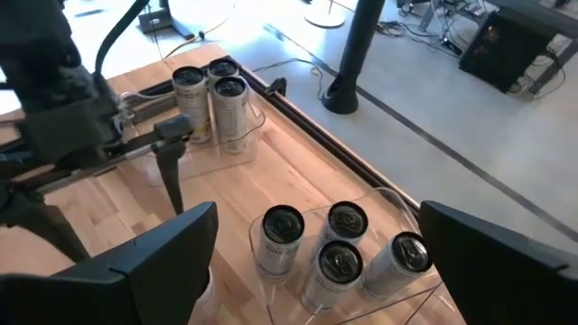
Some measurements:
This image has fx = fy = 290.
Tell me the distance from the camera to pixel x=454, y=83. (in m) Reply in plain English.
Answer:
The z-distance from the camera to pixel x=454, y=83 is 2.43 m.
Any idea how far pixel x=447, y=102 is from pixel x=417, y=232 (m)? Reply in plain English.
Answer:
distance from pixel x=447, y=102 to pixel x=417, y=232 is roughly 2.03 m
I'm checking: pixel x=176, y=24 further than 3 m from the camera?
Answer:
No.
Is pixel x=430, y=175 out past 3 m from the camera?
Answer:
No.
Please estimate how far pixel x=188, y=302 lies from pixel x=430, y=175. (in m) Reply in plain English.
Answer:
In the real scene, pixel x=188, y=302 and pixel x=430, y=175 are separated by 1.90 m, point to point.
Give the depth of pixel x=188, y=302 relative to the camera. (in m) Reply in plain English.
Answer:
The scene depth at pixel x=188, y=302 is 0.08 m.
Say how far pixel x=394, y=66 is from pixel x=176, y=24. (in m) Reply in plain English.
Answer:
The straight-line distance between pixel x=394, y=66 and pixel x=176, y=24 is 1.85 m.
